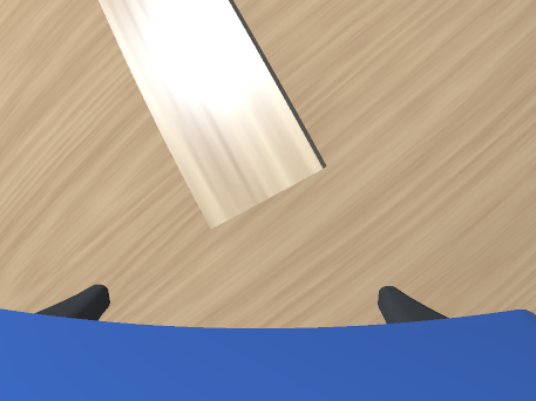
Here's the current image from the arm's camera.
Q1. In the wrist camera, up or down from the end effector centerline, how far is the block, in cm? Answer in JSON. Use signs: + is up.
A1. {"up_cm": 6.7}

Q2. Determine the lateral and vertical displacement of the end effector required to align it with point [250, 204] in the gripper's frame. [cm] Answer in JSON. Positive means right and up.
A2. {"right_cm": 0.3, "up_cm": 2.8}

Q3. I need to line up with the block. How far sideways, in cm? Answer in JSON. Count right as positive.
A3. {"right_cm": -1.2}

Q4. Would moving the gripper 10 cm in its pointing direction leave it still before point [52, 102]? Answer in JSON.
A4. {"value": false}

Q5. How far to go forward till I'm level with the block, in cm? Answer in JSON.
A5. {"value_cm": 1.6}

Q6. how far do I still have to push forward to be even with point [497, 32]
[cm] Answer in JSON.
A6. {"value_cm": 2.1}

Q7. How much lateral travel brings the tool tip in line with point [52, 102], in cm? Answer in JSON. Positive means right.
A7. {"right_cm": -7.9}

